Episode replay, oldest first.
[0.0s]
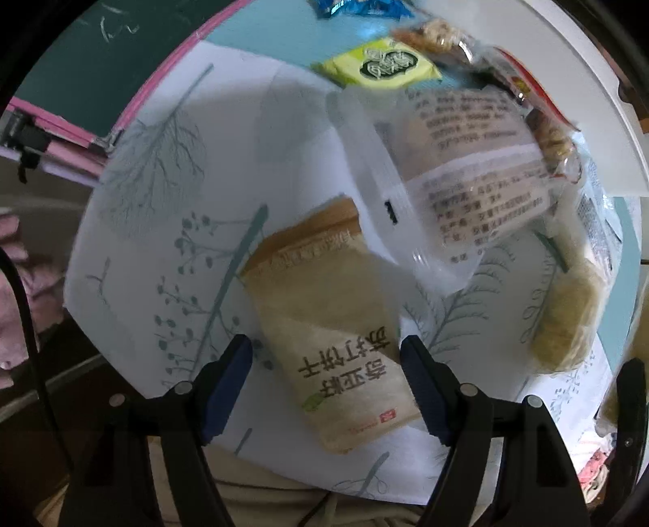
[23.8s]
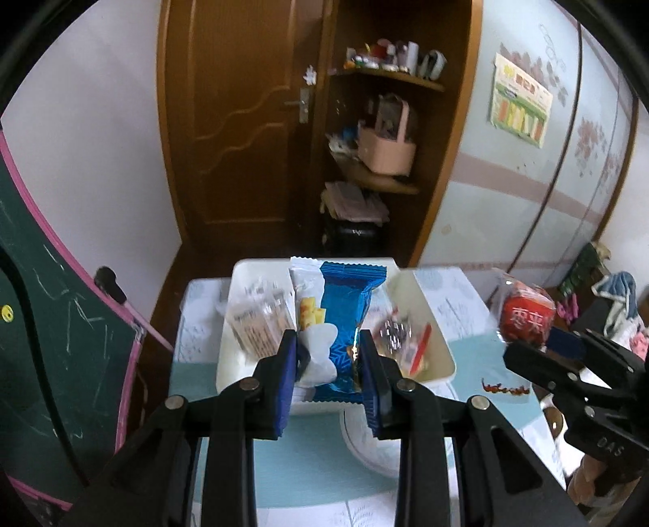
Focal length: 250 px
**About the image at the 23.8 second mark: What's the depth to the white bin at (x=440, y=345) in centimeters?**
33.3 cm.

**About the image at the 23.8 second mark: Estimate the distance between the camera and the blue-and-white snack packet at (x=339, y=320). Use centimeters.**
11.4 cm.

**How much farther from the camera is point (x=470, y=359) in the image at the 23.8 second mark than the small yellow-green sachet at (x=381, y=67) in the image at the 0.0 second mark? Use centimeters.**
29.8 cm.

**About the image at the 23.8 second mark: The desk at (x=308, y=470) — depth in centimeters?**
25.6 cm.

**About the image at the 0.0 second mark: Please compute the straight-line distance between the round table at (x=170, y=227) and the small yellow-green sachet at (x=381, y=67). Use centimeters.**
14.7 cm.

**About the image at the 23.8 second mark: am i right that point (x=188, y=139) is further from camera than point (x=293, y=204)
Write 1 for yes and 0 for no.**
0

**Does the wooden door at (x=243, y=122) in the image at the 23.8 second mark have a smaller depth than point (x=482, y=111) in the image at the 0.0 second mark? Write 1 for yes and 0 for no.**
0

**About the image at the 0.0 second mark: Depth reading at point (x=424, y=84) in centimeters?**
11.0 cm.

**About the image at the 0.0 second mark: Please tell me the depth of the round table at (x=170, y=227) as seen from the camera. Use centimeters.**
11.8 cm.

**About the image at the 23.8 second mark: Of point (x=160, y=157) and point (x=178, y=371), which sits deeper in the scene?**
Point (x=160, y=157).

